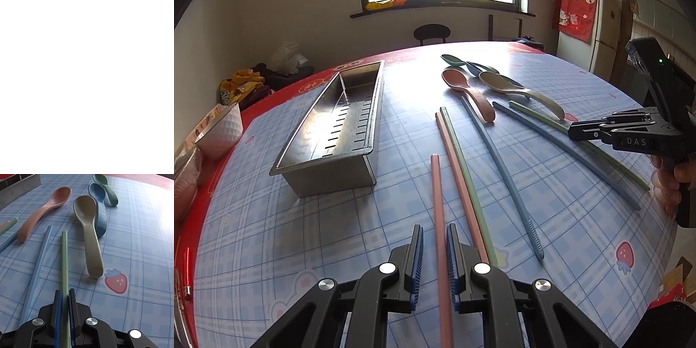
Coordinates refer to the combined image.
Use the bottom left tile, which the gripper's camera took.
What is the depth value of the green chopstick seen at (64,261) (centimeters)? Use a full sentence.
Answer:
The green chopstick seen at (64,261) has a depth from the camera of 15.3 centimeters.
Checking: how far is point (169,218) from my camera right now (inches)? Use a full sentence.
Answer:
Along the camera's viewing axis, point (169,218) is 9.0 inches out.
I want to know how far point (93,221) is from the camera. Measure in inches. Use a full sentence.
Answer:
From where the picture was taken, point (93,221) is about 7.0 inches away.
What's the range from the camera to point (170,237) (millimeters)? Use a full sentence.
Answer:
The range from the camera to point (170,237) is 193 millimeters.
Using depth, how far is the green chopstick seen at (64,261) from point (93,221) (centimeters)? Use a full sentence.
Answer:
The 3D distance between the green chopstick seen at (64,261) and point (93,221) comes to 6.7 centimeters.
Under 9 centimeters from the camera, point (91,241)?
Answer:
nope
